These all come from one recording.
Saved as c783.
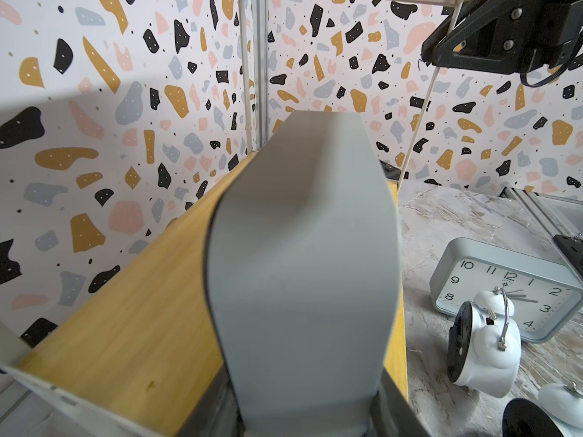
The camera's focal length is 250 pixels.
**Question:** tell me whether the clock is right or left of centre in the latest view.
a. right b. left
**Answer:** a

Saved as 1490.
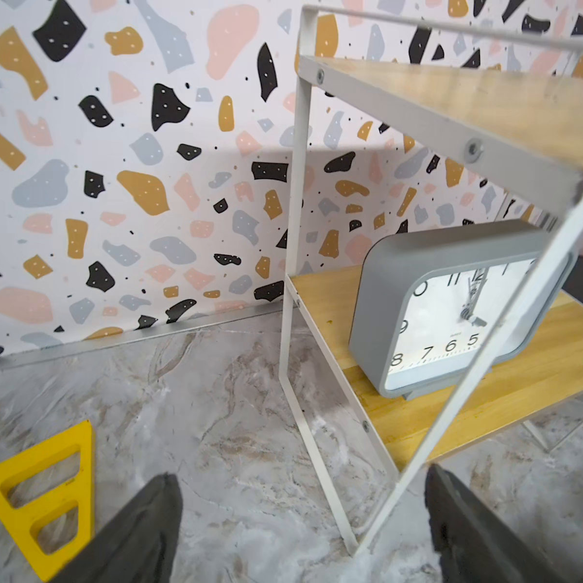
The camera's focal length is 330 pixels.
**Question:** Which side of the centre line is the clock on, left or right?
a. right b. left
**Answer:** a

